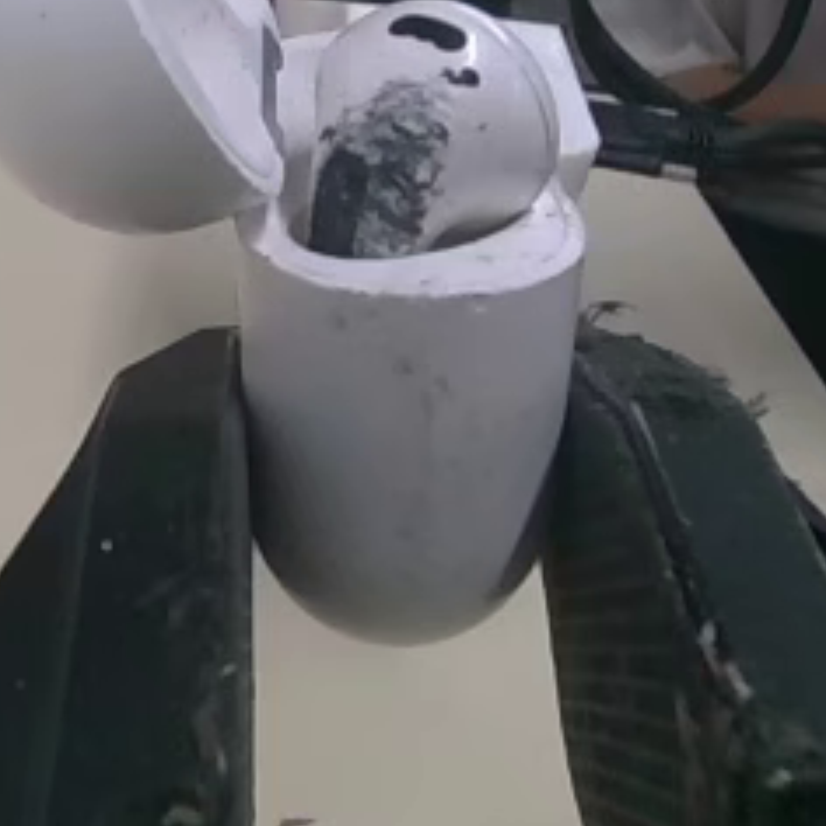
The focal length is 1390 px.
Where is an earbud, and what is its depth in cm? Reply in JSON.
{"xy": [439, 127], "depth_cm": 7.9}
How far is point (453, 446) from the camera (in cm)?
7.7
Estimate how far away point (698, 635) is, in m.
0.064
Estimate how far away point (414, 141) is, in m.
0.078
